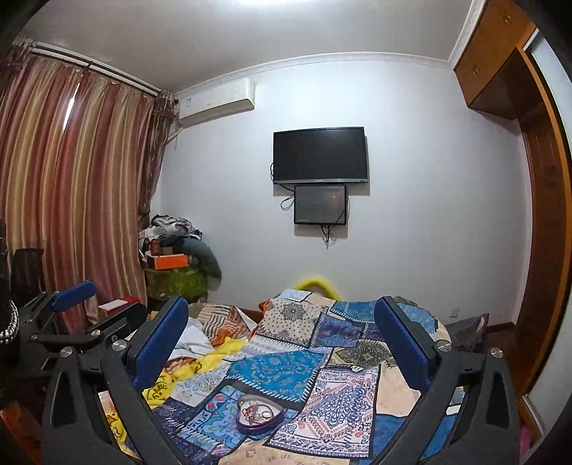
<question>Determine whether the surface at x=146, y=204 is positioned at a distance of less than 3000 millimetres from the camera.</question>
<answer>yes</answer>
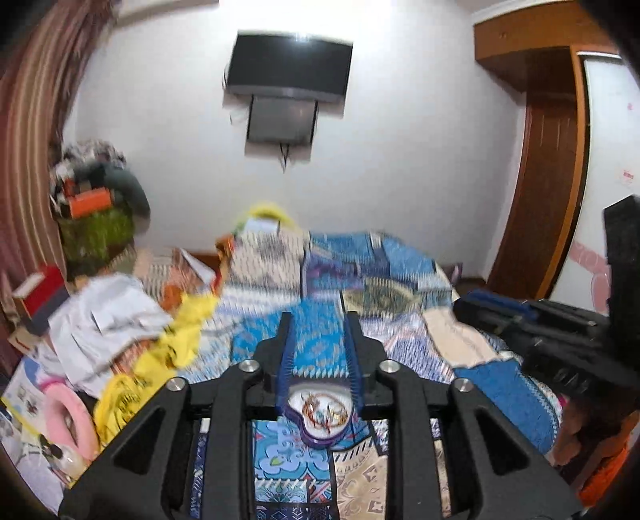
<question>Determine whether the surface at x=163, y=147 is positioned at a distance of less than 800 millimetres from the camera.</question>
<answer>no</answer>
